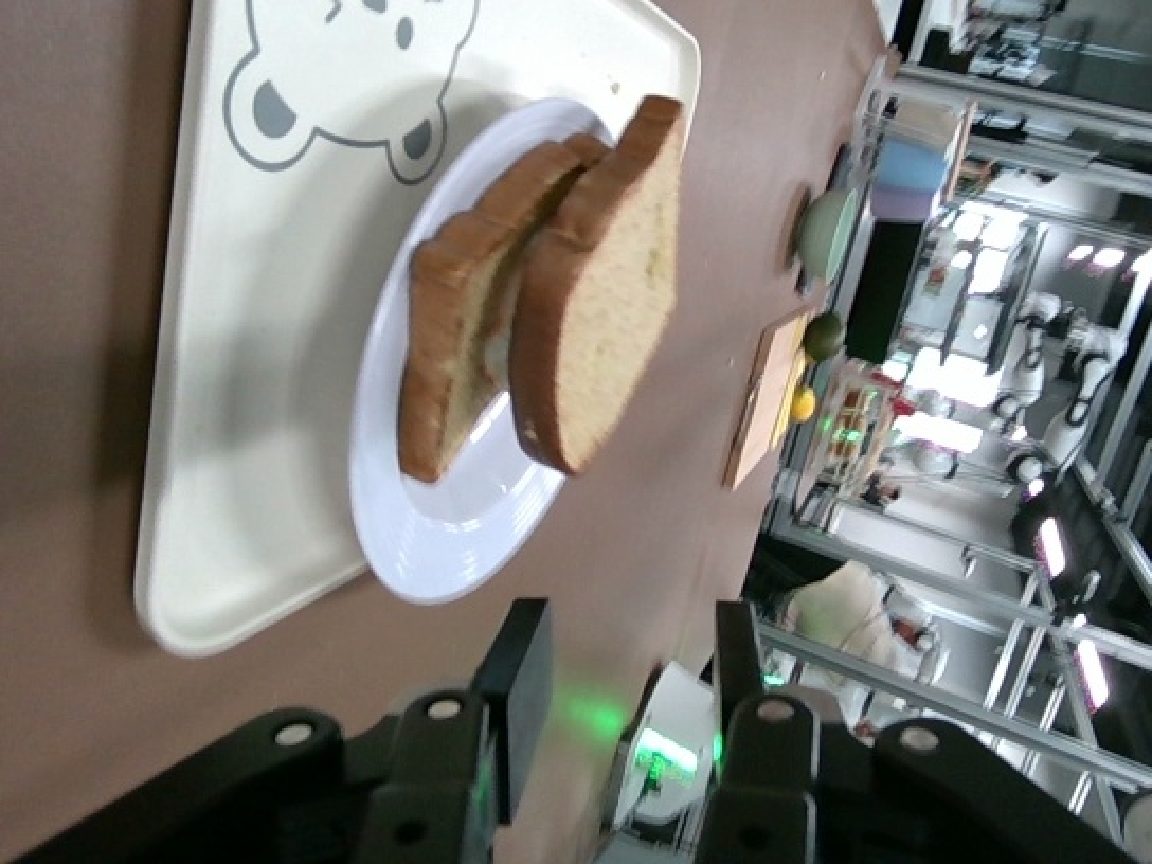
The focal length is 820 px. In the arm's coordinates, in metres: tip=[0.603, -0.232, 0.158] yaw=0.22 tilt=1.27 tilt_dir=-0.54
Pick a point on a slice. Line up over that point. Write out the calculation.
Slice: at (600, 272)
Spot straight below the gripper: (63, 440)
Error right in the picture ≈ 0.140 m
Error up in the picture ≈ -0.027 m (as if seen from straight overhead; perspective puts the point's pixel above the landing spot)
Picture right, in the arm's axes = (cos(yaw), sin(yaw)) = (cos(0.22), sin(0.22)) = (0.976, 0.218)
Picture up, in the arm's axes = (-sin(yaw), cos(yaw)) = (-0.218, 0.976)
Move = error right × picture right + error up × picture up = 0.140 × (0.976, 0.218) + (-0.027) × (-0.218, 0.976) = (0.143, 0.004) m
Goal = tip + move = (0.603, -0.232) + (0.143, 0.004) = (0.746, -0.228) m
Length of the move = √(0.143² + 0.004²) = 0.143 m
Lined up before the move (within 0.02 m)? 0.143 ≥ 0.02, so no
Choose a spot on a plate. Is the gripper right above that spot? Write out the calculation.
Plate: at (439, 536)
Spot straight below the gripper: (63, 440)
Error right in the picture ≈ 0.079 m
Error up in the picture ≈ -0.148 m
Picture right, in the arm's axes = (cos(yaw), sin(yaw)) = (cos(0.22), sin(0.22)) = (0.976, 0.218)
Picture up, in the arm's axes = (-sin(yaw), cos(yaw)) = (-0.218, 0.976)
Move = error right × picture right + error up × picture up = 0.079 × (0.976, 0.218) + (-0.148) × (-0.218, 0.976) = (0.109, -0.127) m
Goal = tip + move = (0.603, -0.232) + (0.109, -0.127) = (0.712, -0.359) m
Length of the move = √(0.109² + (-0.127)²) = 0.167 m
Lined up (within 0.02 m)? 0.167 ≥ 0.02, so no
